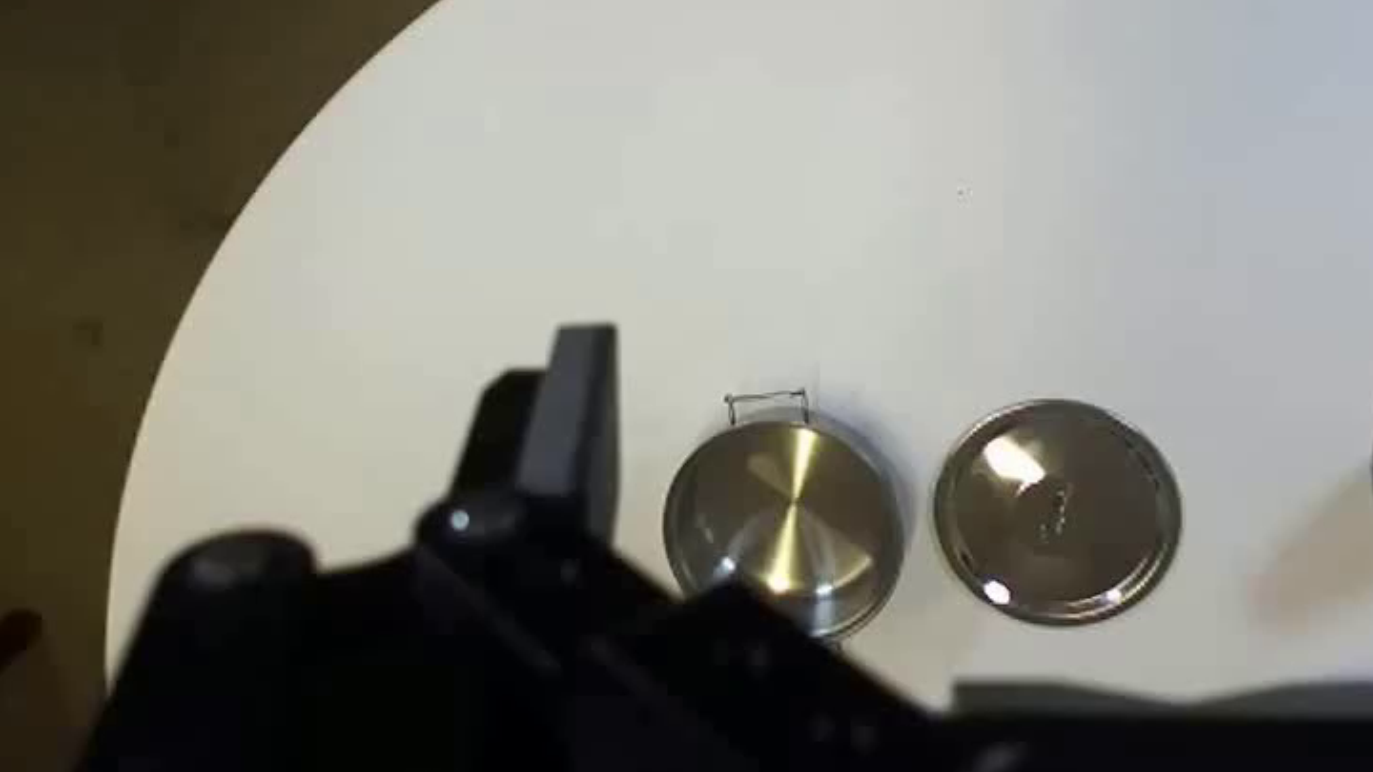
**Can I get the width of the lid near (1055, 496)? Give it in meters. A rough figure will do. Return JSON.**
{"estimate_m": 0.10}

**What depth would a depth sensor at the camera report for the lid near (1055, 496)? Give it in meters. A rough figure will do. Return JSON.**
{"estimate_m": 0.59}

